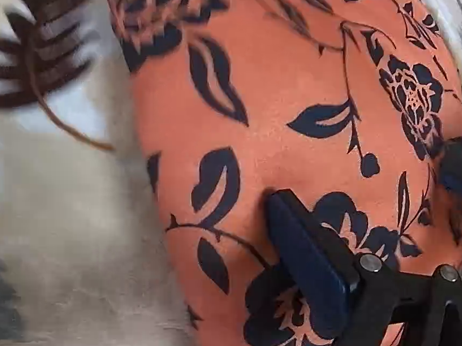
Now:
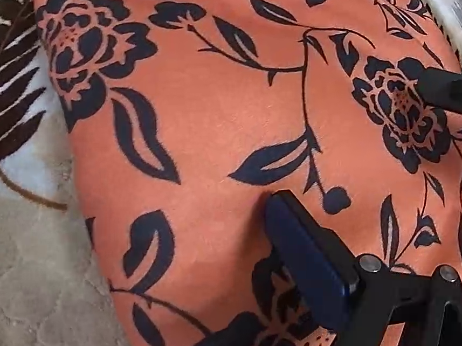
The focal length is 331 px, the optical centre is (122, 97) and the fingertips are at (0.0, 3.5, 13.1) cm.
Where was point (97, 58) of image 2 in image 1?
[172, 5]
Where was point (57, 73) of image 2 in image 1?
[125, 16]
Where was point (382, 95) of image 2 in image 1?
[400, 89]
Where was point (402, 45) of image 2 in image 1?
[417, 52]
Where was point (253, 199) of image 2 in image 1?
[309, 149]
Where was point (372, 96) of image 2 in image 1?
[393, 87]
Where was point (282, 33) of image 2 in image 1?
[325, 18]
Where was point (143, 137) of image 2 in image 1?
[217, 79]
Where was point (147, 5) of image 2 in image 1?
out of view
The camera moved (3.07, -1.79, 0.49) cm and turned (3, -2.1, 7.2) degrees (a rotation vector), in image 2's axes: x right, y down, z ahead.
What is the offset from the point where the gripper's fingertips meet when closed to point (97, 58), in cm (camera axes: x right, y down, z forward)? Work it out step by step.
Match in image 1: (172, 5)
Lens distortion: small
Without the rotation = (172, 5) rotated by (-3, 2.1, -7.2) degrees = (173, 17)
Shift in x = 173 - 97 = 76 px
Pixels from centre = 173 - 122 = 51 px
Depth = (focal length * move right - pixels from centre * move ahead) / shift = (331 * 3.07 - 51 * 0.49) / 76 = (1016.17 - 24.99) / 76 = 991.18 / 76 = 13.0 cm
Right of the camera = (x - centre x) * depth / focal length = (97 - 122) * 13.0 / 331 = -1.0 cm
Down from the camera = (y - centre y) * depth / focal length = (58 - 97) * 13.0 / 331 = -1.5 cm
Offset = (right, down, depth) - fingertips = (-1.0, -1.5, 13.0) - (0.0, 3.5, 13.1) = (-1.0, -5.0, -0.1) cm
Would closing now pinch that exact spot? no
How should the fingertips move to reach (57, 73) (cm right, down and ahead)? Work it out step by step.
Match in image 1: (125, 16)
Lens distortion: small
Without the rotation = (125, 16) rotated by (-3, 2.1, -7.2) degrees = (128, 34)
Shift in x = 128 - 57 = 71 px
Pixels from centre = 128 - 122 = 6 px
Depth = (focal length * move right - pixels from centre * move ahead) / shift = (331 * 3.07 - 6 * 0.49) / 71 = (1016.17 - 2.94) / 71 = 1013.23 / 71 = 14.3 cm
Right of the camera = (x - centre x) * depth / focal length = (57 - 122) * 14.3 / 331 = -2.8 cm
Down from the camera = (y - centre y) * depth / focal length = (73 - 97) * 14.3 / 331 = -1.0 cm
Offset = (right, down, depth) - fingertips = (-2.8, -1.0, 14.3) - (0.0, 3.5, 13.1) = (-2.8, -4.5, 1.2) cm
Would closing now pinch that exact spot? no
